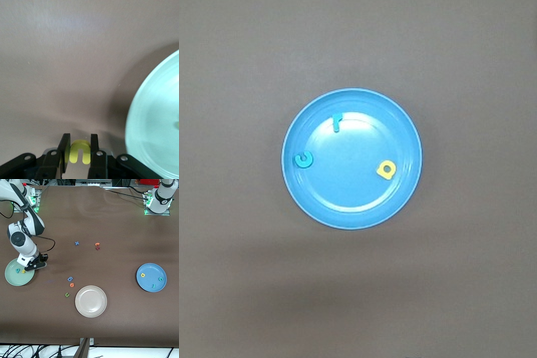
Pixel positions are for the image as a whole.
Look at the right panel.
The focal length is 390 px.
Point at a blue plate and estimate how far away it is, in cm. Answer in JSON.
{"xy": [349, 190], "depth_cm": 57.5}
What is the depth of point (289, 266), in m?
0.60
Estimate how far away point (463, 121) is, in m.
0.56
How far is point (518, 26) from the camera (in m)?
0.54
